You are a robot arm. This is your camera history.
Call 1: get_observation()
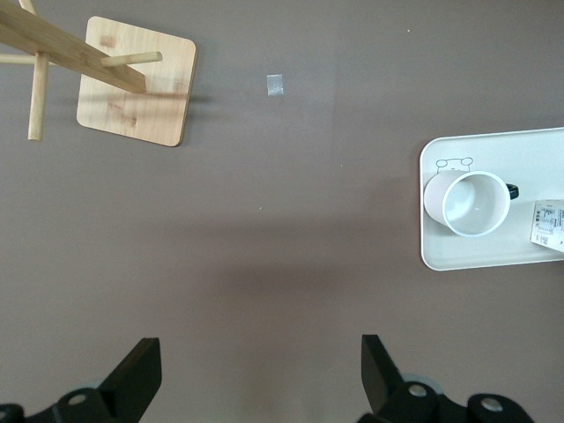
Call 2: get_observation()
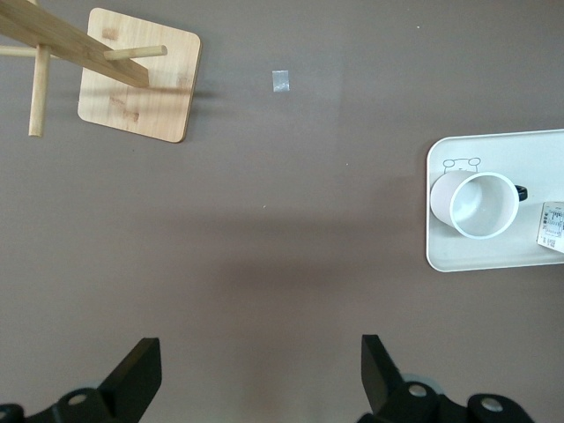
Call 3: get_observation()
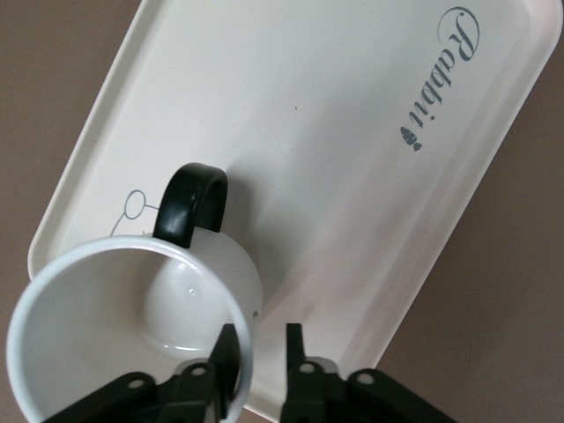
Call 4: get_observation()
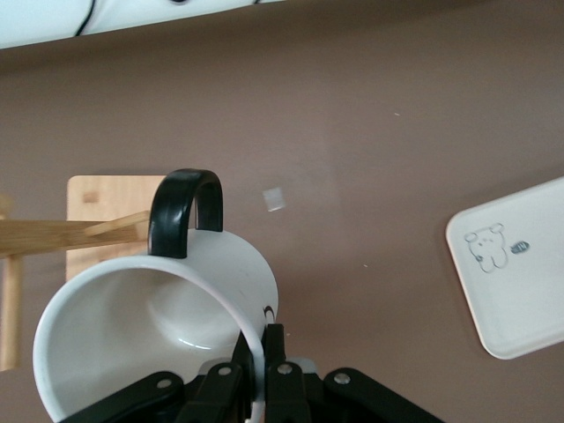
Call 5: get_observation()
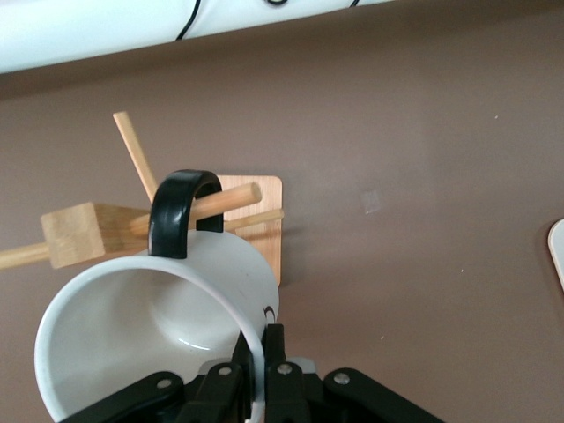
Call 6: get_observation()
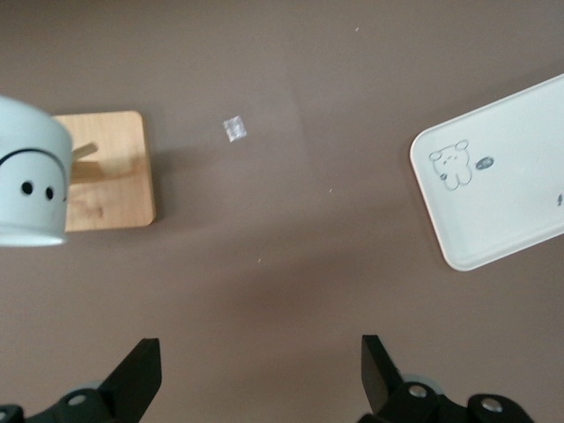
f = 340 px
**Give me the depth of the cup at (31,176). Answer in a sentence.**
The depth of the cup at (31,176) is 0.224 m.

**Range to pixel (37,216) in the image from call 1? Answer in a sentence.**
Pixel (37,216) in the image from call 1 sits 0.557 m from the camera.

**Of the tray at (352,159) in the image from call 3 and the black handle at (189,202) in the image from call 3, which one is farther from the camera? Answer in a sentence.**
Measured from the camera, the farther of the black handle at (189,202) in the image from call 3 and the tray at (352,159) in the image from call 3 is the tray.

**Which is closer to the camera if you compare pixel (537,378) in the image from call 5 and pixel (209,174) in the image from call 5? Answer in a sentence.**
Checking pixel (537,378) in the image from call 5 against pixel (209,174) in the image from call 5, the one with less depth is pixel (209,174) in the image from call 5.

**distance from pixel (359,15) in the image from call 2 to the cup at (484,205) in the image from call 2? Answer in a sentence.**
Measured point to point, pixel (359,15) in the image from call 2 and the cup at (484,205) in the image from call 2 are 0.350 m apart.

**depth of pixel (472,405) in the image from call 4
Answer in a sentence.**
Measured from the camera, pixel (472,405) in the image from call 4 is 0.486 m away.

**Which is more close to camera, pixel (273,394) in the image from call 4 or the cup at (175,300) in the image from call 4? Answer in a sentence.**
Checking pixel (273,394) in the image from call 4 against the cup at (175,300) in the image from call 4, the one with less depth is pixel (273,394) in the image from call 4.

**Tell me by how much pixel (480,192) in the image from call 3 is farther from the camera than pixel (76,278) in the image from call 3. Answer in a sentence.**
Compared with pixel (76,278) in the image from call 3, pixel (480,192) in the image from call 3 is farther from the lens by 0.060 m.

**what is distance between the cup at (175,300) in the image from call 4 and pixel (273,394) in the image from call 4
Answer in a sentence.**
The real-world distance between the cup at (175,300) in the image from call 4 and pixel (273,394) in the image from call 4 is approximately 0.127 m.

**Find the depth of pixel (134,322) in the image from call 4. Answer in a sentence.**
Relative to the camera, pixel (134,322) in the image from call 4 sits at a depth of 0.178 m.

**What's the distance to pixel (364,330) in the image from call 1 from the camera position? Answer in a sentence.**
The depth of pixel (364,330) in the image from call 1 is 0.599 m.

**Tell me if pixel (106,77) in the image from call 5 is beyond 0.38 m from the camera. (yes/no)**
Yes.

